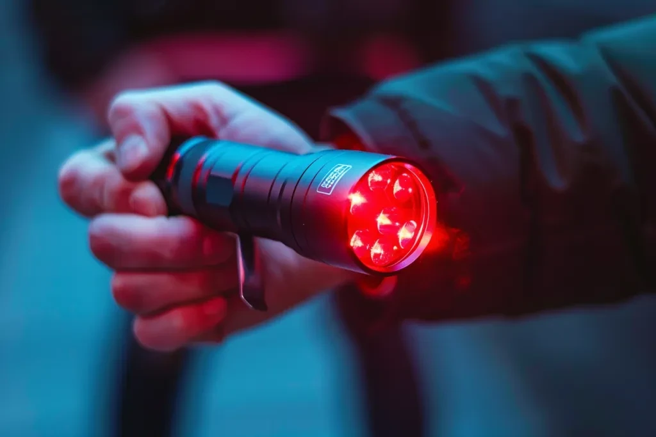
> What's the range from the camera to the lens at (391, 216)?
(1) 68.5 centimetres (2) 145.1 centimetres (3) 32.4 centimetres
3
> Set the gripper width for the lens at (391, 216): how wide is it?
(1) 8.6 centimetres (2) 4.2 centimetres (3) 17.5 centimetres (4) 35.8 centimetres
2
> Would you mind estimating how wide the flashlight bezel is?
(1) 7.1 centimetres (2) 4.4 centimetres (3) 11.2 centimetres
2
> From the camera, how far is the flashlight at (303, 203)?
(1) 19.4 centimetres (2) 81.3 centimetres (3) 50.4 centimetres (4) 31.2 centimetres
4
